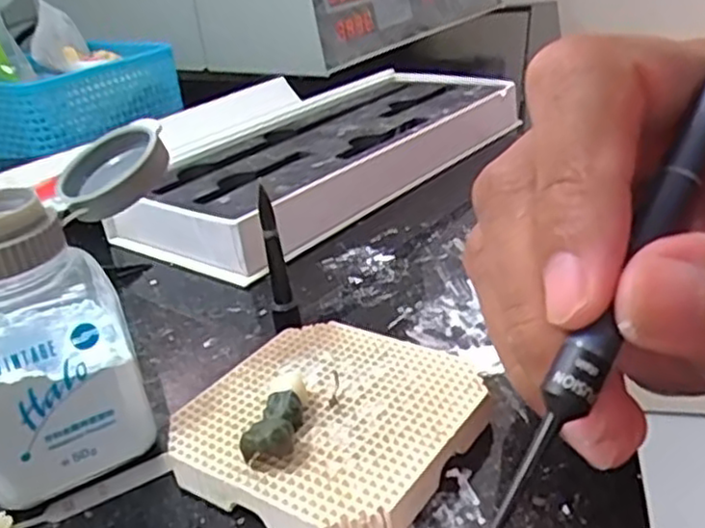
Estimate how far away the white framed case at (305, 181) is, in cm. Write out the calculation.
Edge pixels: (108, 239), (513, 84)
True span ~ 21.0 cm
Span in the image = sqrt((513 - 108)**2 + (239 - 84)**2) = 434 px
Focal length ~ 720 px
Depth = focal length * true span / span in the image = 720 * 21.0 / 434 = 34.8 cm
